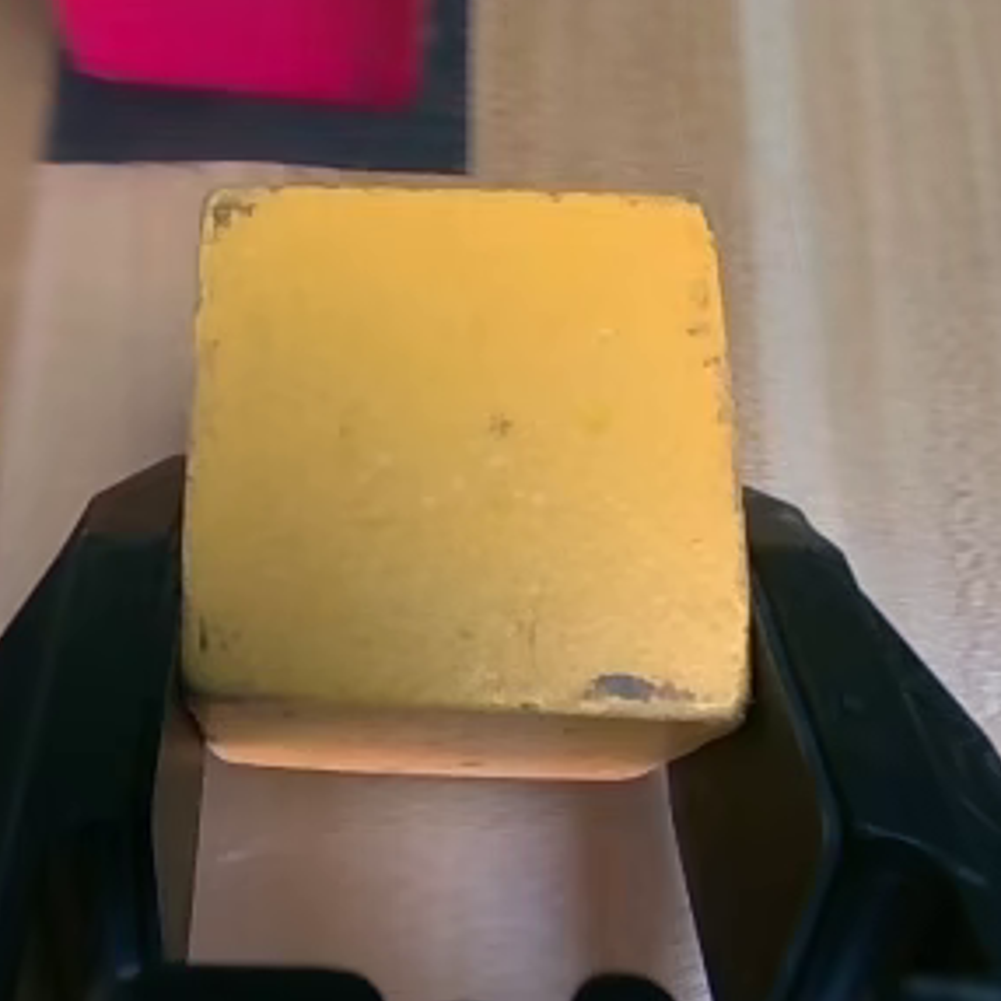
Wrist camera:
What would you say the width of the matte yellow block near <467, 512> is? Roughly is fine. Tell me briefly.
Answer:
It measures about 4 centimetres.
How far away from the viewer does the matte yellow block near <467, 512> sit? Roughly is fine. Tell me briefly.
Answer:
Its depth is about 9 centimetres.
